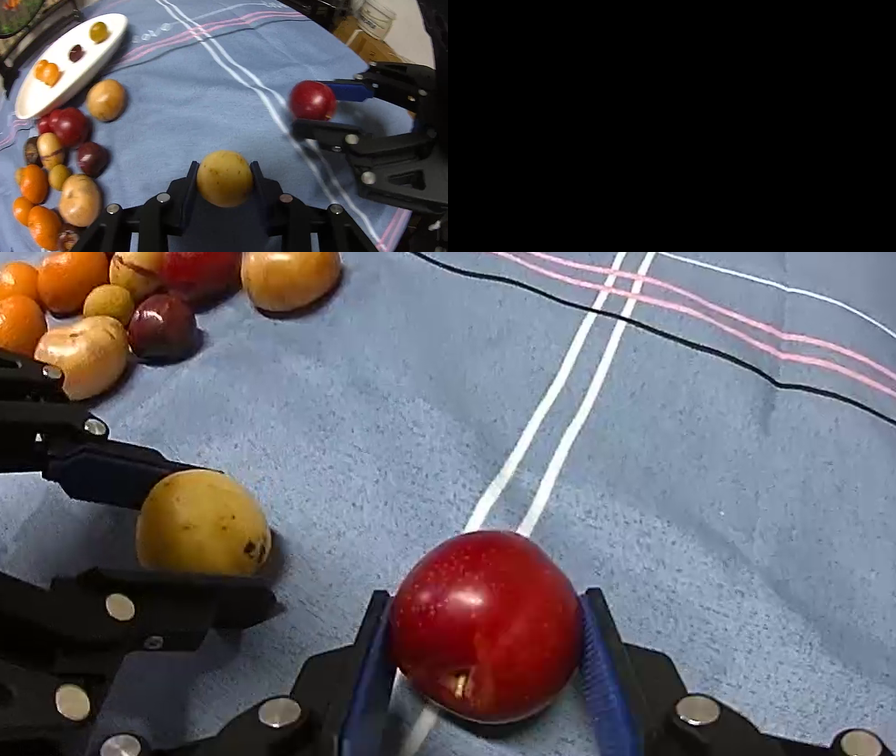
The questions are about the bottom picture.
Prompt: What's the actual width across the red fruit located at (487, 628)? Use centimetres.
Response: 3.7 centimetres.

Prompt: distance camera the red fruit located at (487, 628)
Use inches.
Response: 3.7 inches.

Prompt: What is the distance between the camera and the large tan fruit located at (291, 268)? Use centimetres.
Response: 21.8 centimetres.

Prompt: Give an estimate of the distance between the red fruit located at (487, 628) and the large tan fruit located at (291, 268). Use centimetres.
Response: 18.7 centimetres.

